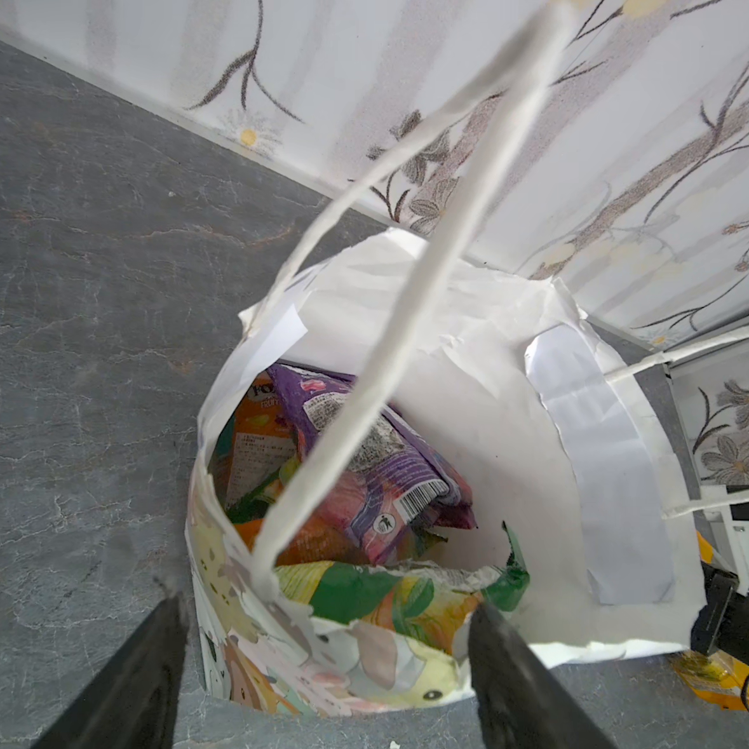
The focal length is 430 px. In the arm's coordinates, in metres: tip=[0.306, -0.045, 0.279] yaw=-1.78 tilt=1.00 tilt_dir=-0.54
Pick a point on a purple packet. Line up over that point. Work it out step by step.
Purple packet: pixel (370, 455)
Going straight down, the gripper lands at: (157, 606)
Error right in the picture ≈ 0.080 m
Error up in the picture ≈ 0.072 m
Picture right, in the arm's axes = (cos(yaw), sin(yaw)) = (cos(-1.78), sin(-1.78)) = (-0.208, -0.978)
Picture up, in the arm's axes = (-sin(yaw), cos(yaw)) = (0.978, -0.208)
Move = error right × picture right + error up × picture up = 0.080 × (-0.208, -0.978) + 0.072 × (0.978, -0.208) = (0.054, -0.093) m
Goal = tip + move = (0.306, -0.045) + (0.054, -0.093) = (0.360, -0.138) m
Length of the move = √(0.054² + (-0.093)²) = 0.108 m
Lined up before moving (within 0.02 m)? 0.108 ≥ 0.02, so no
